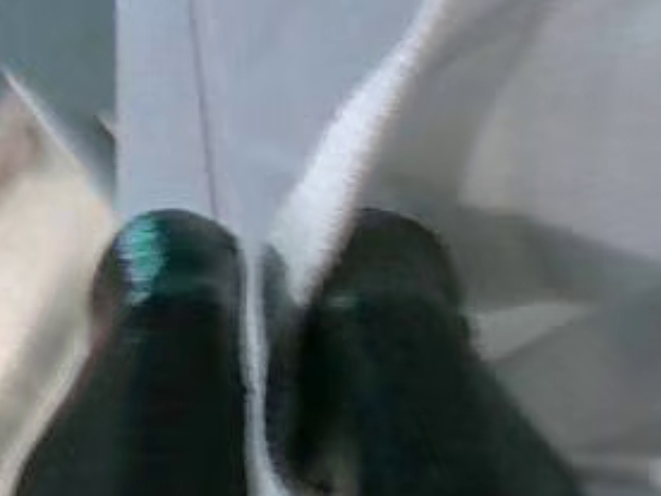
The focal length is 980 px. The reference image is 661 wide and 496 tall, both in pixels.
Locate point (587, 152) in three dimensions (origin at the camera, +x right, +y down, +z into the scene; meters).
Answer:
(0.026, -0.010, 0.105)

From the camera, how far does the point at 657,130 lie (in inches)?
4.20

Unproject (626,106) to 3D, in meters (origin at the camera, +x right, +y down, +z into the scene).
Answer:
(0.030, -0.015, 0.105)

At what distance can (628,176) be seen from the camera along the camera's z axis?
0.353 feet

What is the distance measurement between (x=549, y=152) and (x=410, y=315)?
1.37 inches

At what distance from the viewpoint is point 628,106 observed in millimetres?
105

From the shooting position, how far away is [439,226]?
0.10m

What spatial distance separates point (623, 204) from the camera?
108 mm

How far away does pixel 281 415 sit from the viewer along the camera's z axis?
0.08 metres

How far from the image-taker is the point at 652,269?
0.359 feet

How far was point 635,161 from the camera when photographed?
10.7cm

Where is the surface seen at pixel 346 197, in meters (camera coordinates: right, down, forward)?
(0.001, -0.005, 0.087)

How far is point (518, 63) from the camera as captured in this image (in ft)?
0.32
